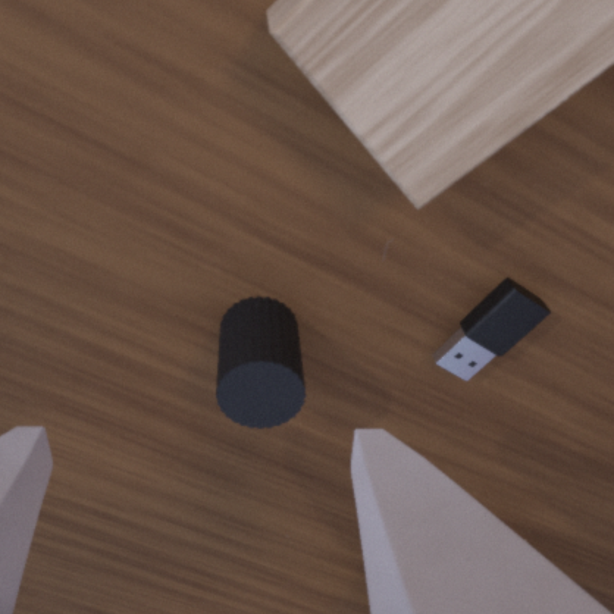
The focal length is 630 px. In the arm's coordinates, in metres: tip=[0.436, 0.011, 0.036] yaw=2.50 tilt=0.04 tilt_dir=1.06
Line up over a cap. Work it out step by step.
Cap: at (260, 363)
Going straight down, the gripper lands at: (211, 298)
Error right in the picture: about 0.014 m
Error up in the picture: about 0.000 m
Picture right, in the arm's axes = (cos(yaw), sin(yaw)) = (cos(2.50), sin(2.50)) = (-0.801, 0.598)
Picture up, in the arm's axes = (-sin(yaw), cos(yaw)) = (-0.598, -0.801)
Move = error right * picture right + error up * picture up = 0.014 * (-0.801, 0.598) + 0.000 * (-0.598, -0.801) = (-0.011, 0.008) m
Target = tip + move = (0.436, 0.011) + (-0.011, 0.008) = (0.425, 0.019) m
Length of the move = sqrt((-0.011)^2 + 0.008^2) = 0.014 m
Lined up to begin with (within 0.02 m)? 0.014 < 0.02, so yes
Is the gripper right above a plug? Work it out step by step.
Plug: at (491, 329)
Going straight down, the gripper lands at: (211, 298)
Error right in the picture: about 0.075 m
Error up in the picture: about -0.005 m
Picture right, in the arm's axes = (cos(yaw), sin(yaw)) = (cos(2.50), sin(2.50)) = (-0.801, 0.598)
Picture up, in the arm's axes = (-sin(yaw), cos(yaw)) = (-0.598, -0.801)
Move = error right * picture right + error up * picture up = 0.075 * (-0.801, 0.598) + (-0.005) * (-0.598, -0.801) = (-0.057, 0.049) m
Target = tip + move = (0.436, 0.011) + (-0.057, 0.049) = (0.379, 0.060) m
Length of the move = sqrt((-0.057)^2 + 0.049^2) = 0.075 m
Lined up (within 0.02 m)? 0.075 >= 0.02, so no
